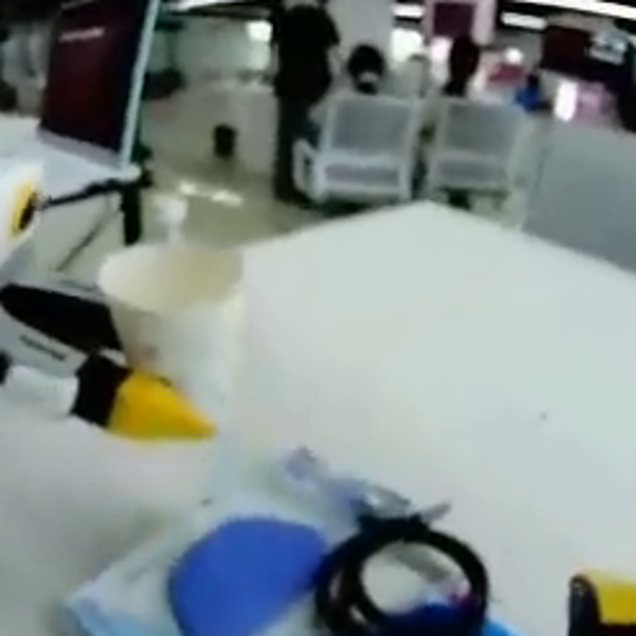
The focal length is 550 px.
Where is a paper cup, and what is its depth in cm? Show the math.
Position in the image: (184, 348)
Opposite edges: (119, 333), (243, 333)
Span in pixels = 243 − 119 = 124 px
True span ≈ 5.6 cm
Distance = focal length × true span ÷ span in pixels = 550 × 5.6 ÷ 124 = 24.8 cm
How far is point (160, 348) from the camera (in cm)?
23.8
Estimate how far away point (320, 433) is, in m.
0.445
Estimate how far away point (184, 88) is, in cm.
480.1
